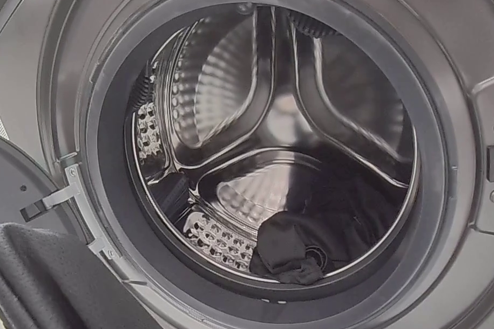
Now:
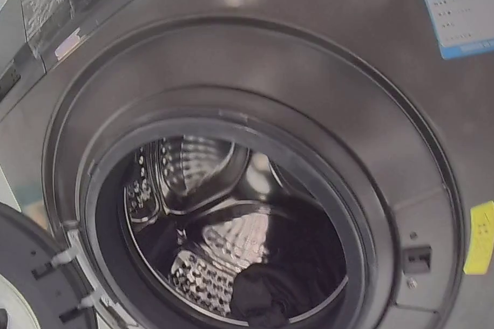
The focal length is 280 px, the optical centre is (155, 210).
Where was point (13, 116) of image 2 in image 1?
[7, 32]
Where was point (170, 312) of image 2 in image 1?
[185, 267]
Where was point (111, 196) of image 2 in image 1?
[116, 121]
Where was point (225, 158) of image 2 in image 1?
[244, 101]
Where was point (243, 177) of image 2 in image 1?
[264, 123]
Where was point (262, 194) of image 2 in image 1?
[286, 143]
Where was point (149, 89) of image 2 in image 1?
out of view
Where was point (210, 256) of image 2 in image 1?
[225, 218]
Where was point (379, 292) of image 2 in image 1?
[460, 207]
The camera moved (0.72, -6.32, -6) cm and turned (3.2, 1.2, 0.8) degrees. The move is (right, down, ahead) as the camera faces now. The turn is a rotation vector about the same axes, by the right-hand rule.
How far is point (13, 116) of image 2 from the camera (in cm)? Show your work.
In image 1: (7, 32)
Lens distortion: too large to triangulate
Depth: about 33.6 cm
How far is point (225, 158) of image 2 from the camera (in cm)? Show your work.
In image 1: (244, 101)
Lens distortion: too large to triangulate
Depth: about 51.5 cm
